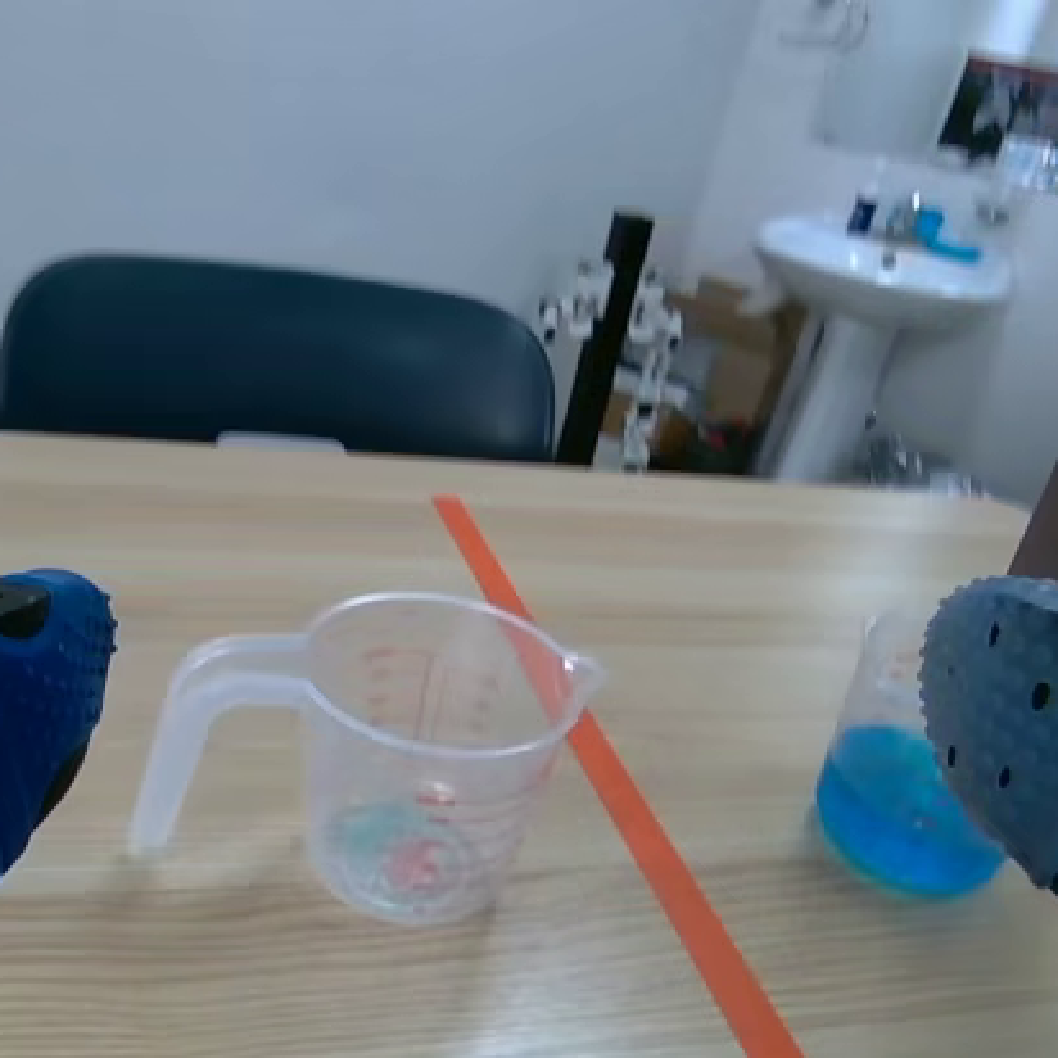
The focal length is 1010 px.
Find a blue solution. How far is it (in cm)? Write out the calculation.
Position in the image: (889, 815)
Edge pixels: (842, 736), (949, 895)
Size in pixels = √((949 - 842)² + (895 - 736)²) = 192 px
Actual size ≈ 7.4 cm
Depth = focal length · actual size / size in pixels = 1010 · 7.4 / 192 = 38.9 cm
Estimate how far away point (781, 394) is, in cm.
274.6
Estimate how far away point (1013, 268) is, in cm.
245.4
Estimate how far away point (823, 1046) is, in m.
0.328
